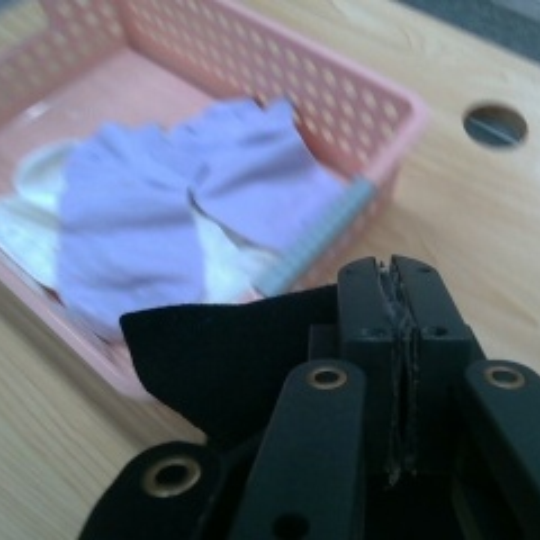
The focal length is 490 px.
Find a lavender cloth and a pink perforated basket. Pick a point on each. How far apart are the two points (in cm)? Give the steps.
Lavender cloth: pixel (230, 163), depth: about 32.8 cm
Pink perforated basket: pixel (131, 61), depth: about 40.2 cm
Offset across the image: about 14.1 cm
Depth offset = 40.2 - 32.8 = 7.4 cm
Total distance = sqrt(offset across the image^2 + depth offset^2) = sqrt(14.1^2 + 7.4^2) = 15.9 cm
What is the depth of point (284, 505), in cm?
4.9
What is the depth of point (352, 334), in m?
0.082
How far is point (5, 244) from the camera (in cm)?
29.0
